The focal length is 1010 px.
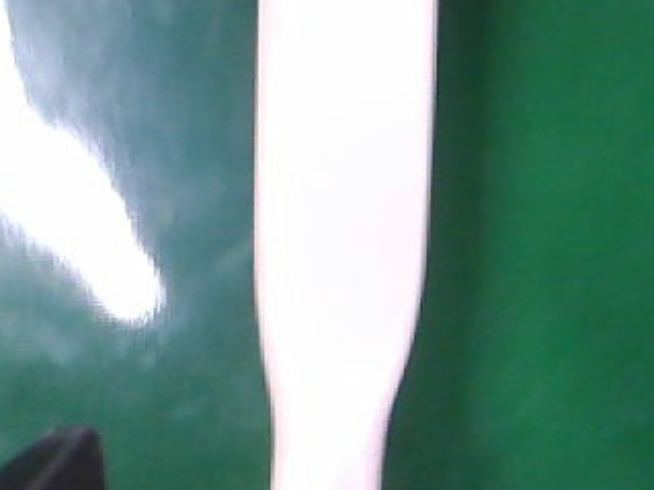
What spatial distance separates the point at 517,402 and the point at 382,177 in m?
0.09

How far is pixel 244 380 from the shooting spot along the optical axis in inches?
11.17

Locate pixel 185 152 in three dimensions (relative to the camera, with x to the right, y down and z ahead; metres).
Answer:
(-0.039, -0.026, 0.287)

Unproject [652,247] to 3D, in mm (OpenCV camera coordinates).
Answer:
(93, 1, 281)

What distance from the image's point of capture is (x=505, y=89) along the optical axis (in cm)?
28.4

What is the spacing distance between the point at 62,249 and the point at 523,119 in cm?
13.4

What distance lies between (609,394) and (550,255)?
0.140ft

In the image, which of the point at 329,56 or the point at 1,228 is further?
the point at 1,228

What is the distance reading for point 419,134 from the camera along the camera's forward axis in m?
0.23

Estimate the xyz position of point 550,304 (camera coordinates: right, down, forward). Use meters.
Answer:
(0.063, 0.017, 0.281)

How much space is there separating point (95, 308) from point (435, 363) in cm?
9.5

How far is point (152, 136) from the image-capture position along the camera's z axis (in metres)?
0.29

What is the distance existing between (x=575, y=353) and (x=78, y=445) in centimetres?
19.2

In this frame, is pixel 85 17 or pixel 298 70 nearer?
pixel 298 70

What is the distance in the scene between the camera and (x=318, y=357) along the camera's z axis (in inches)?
8.57

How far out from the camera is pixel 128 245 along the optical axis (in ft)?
0.94

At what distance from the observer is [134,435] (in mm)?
285

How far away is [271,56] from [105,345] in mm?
102

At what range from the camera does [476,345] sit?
281 millimetres

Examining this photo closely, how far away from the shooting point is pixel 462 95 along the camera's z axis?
28.4 centimetres

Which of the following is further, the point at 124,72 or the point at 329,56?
the point at 124,72
